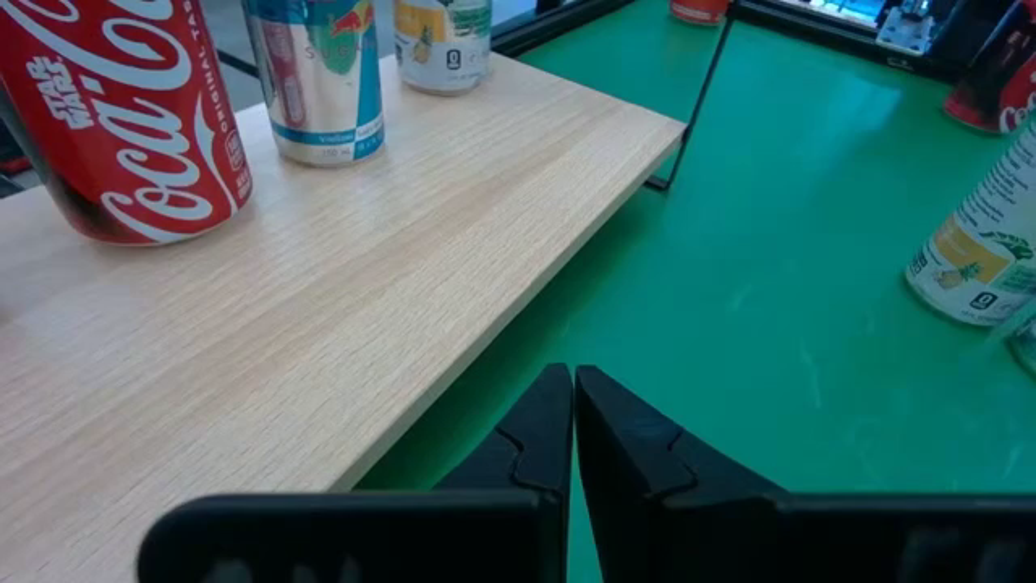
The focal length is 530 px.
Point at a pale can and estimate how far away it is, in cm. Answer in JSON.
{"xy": [444, 26], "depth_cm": 28.2}
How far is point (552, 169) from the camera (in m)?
0.28
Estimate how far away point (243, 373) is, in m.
0.17
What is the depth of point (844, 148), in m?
0.45
